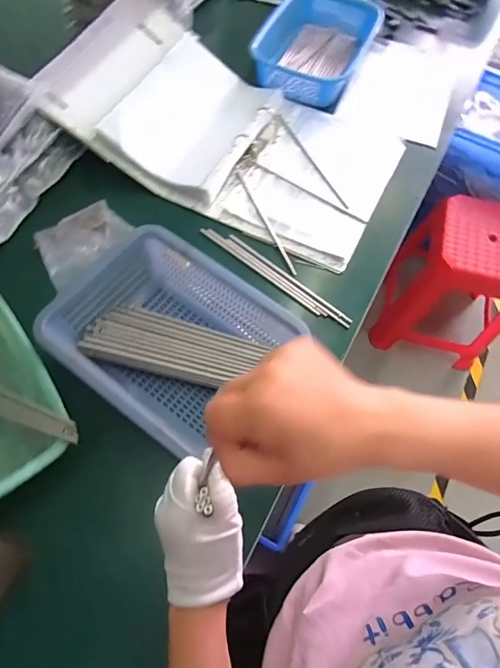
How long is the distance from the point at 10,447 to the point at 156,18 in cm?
78.9

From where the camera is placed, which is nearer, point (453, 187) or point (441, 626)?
point (441, 626)

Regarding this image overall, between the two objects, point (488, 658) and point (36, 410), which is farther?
point (36, 410)

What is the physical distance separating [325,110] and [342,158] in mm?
116

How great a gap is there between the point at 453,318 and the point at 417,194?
93.7 centimetres

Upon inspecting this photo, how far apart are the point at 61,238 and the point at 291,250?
1.212ft

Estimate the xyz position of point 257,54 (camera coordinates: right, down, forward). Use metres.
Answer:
(0.014, -0.528, 0.795)

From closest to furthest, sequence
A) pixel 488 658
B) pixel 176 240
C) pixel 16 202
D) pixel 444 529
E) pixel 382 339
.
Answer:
1. pixel 488 658
2. pixel 444 529
3. pixel 176 240
4. pixel 16 202
5. pixel 382 339

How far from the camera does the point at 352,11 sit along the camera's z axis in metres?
0.862

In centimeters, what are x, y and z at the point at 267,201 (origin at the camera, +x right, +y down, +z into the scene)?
(3.0, -23.0, 72.2)

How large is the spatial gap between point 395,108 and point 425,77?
0.454 ft

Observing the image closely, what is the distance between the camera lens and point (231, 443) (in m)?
0.232

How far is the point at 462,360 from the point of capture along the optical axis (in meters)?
1.308

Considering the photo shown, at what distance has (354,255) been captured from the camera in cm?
74.0

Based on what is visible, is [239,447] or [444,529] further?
[444,529]

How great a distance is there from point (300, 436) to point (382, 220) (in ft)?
1.935

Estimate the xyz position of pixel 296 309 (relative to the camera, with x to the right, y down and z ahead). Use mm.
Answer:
(74, -38, 650)

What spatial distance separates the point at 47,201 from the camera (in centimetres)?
71.4

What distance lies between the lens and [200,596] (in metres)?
0.306

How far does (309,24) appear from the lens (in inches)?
35.72

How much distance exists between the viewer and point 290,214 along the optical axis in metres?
0.719

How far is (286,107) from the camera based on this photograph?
31.66 inches

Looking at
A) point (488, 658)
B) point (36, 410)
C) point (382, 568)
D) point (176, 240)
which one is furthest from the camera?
point (176, 240)
